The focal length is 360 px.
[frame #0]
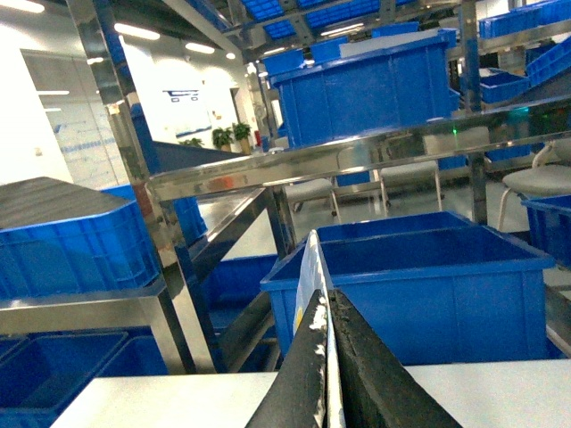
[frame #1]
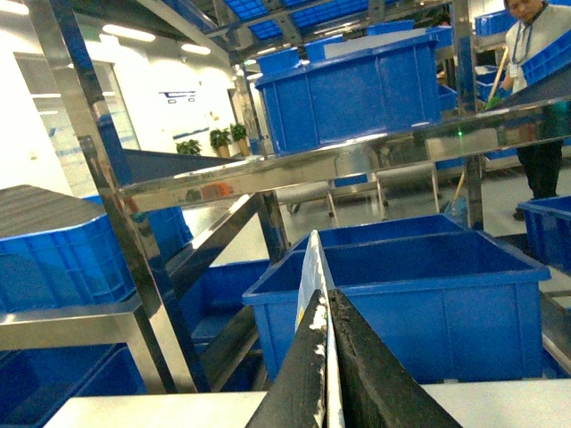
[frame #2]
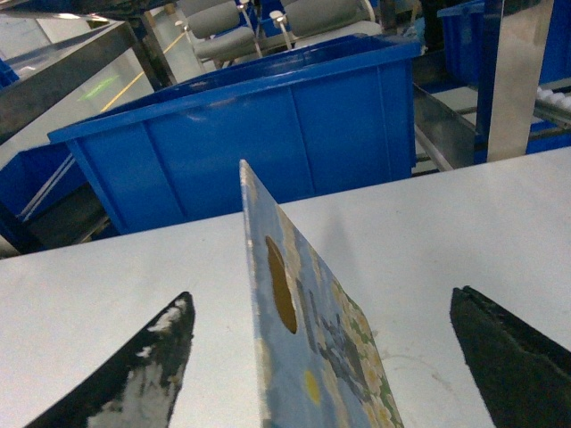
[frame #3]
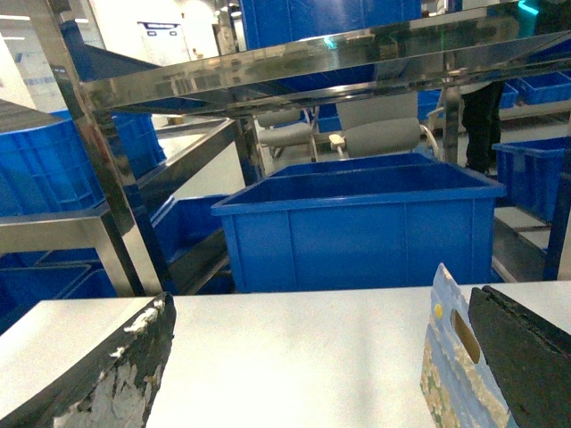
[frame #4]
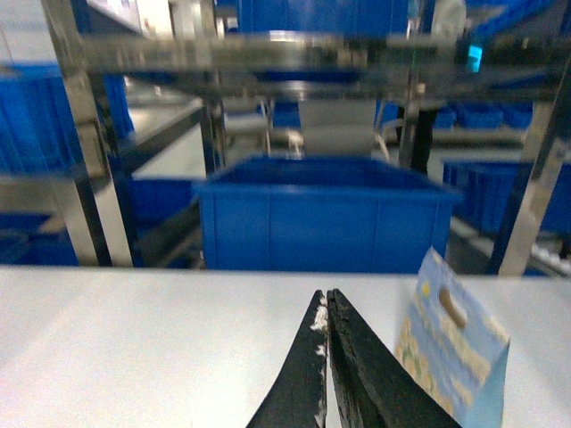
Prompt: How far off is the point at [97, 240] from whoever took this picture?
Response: 61.8 centimetres

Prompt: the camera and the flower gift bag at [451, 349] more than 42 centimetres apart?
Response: No

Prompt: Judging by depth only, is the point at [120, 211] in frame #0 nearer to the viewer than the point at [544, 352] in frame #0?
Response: No

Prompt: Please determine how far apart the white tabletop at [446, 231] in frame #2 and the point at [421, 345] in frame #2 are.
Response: 11.8 centimetres

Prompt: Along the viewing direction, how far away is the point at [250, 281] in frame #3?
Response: 66.6 centimetres

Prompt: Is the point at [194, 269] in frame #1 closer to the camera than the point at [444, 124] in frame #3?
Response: Yes

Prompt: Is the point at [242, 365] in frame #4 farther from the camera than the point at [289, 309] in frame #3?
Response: No

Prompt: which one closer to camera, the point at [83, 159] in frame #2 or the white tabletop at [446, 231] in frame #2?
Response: The white tabletop at [446, 231] in frame #2

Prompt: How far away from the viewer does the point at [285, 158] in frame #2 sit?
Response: 45.3 centimetres

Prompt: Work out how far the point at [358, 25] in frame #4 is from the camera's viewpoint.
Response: 68.8 centimetres

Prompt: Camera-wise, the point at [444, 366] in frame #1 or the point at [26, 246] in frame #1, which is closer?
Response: The point at [444, 366] in frame #1

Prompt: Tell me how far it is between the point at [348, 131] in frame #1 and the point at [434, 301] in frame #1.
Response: 35.9 centimetres

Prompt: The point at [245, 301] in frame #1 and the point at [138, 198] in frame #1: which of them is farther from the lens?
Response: The point at [245, 301] in frame #1

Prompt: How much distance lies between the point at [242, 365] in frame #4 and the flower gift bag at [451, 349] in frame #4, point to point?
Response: 24.0 centimetres

